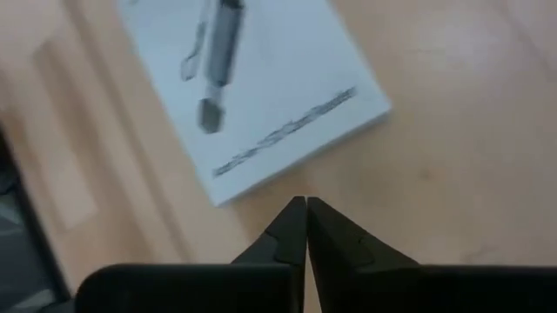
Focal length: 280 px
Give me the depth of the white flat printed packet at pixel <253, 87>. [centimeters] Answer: Depth: 12.7 centimeters.
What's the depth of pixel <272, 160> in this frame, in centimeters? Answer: Somewhere near 12.5 centimeters.
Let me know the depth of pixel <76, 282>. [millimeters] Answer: 182 millimeters from the camera.
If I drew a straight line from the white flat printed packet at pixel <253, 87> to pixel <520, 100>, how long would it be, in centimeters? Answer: Close to 10.0 centimeters.
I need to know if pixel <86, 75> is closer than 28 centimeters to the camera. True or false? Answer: True
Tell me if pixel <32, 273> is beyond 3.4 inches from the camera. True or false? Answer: True
